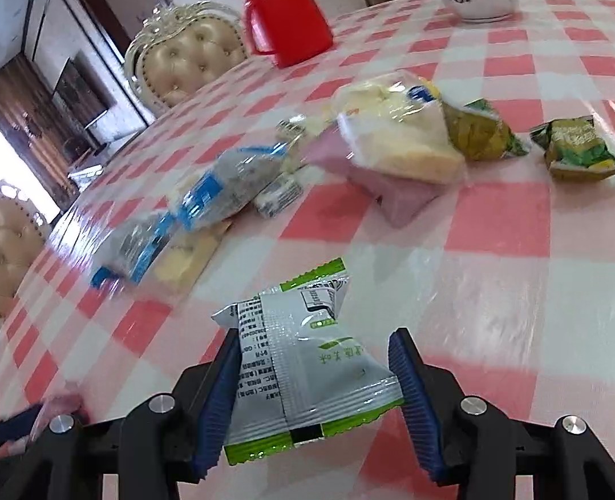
the spot at (x=316, y=121) camera distance (cm):
28.0
the white-and-green packet located at (x=310, y=367) z-depth (cm):
10.8
camera-to-spot at (x=320, y=326) distance (cm):
11.9
the spot at (x=67, y=155) distance to camera (cm):
404.3
depth reading for the spot at (x=373, y=429) (cm):
12.4
range the white-and-green packet located at (x=310, y=367) to the spot at (x=320, y=326) (cm):
1.6
the spot at (x=32, y=130) distance from lens (cm):
367.1
